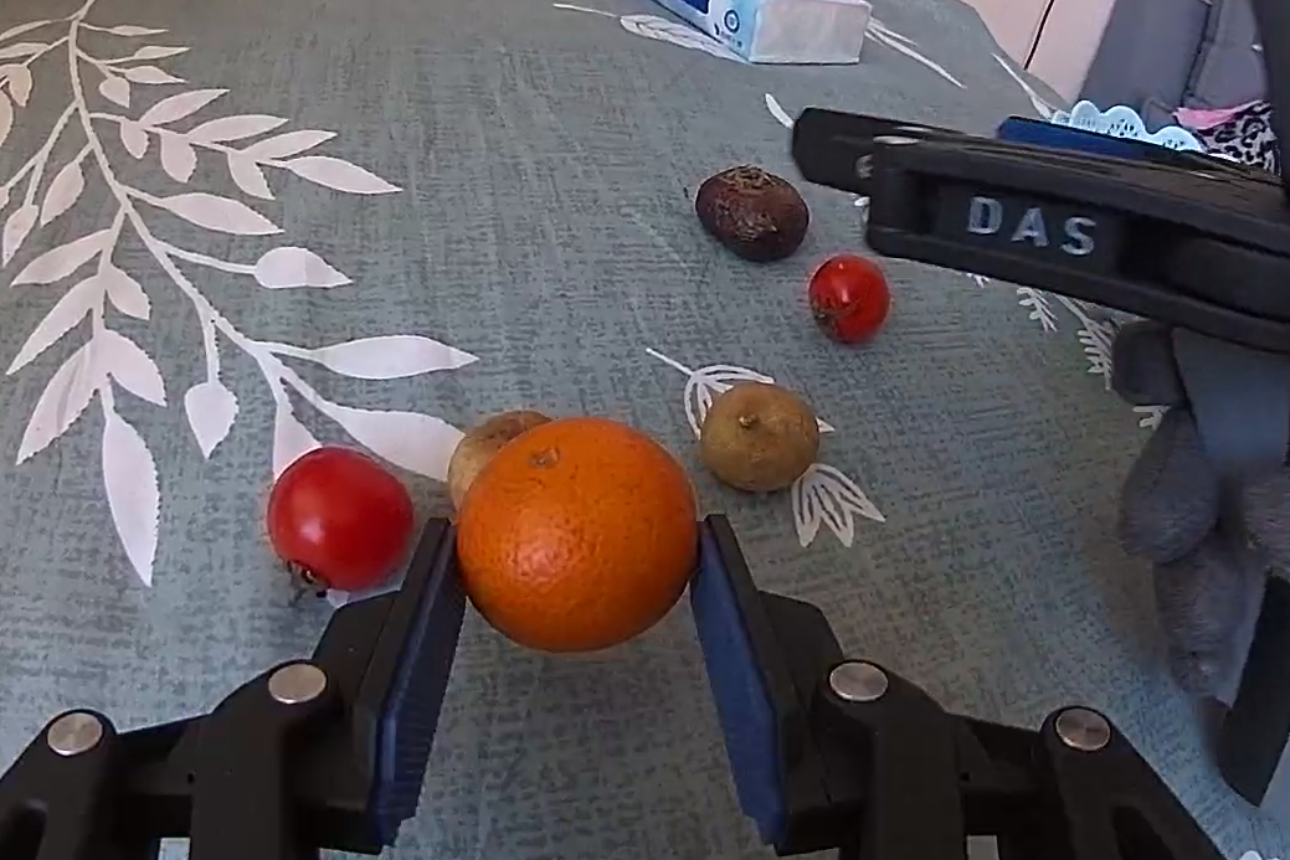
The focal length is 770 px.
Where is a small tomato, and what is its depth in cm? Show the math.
Position in the image: (847, 299)
Edge pixels: (835, 255), (865, 343)
Apparent size = √((865 − 835)² + (343 − 255)²) = 93 px
Physical size ≈ 2.9 cm
Distance = focal length × physical size / apparent size = 770 × 2.9 / 93 = 24.0 cm
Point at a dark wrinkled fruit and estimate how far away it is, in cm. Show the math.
Position in the image: (753, 214)
Edge pixels: (708, 178), (799, 247)
Apparent size = √((799 − 708)² + (247 − 178)²) = 114 px
Physical size ≈ 3.9 cm
Distance = focal length × physical size / apparent size = 770 × 3.9 / 114 = 26.3 cm
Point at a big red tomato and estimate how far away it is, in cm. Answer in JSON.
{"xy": [340, 520], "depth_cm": 13.5}
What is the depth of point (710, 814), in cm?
12.1
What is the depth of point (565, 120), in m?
0.300
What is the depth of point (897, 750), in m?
0.063
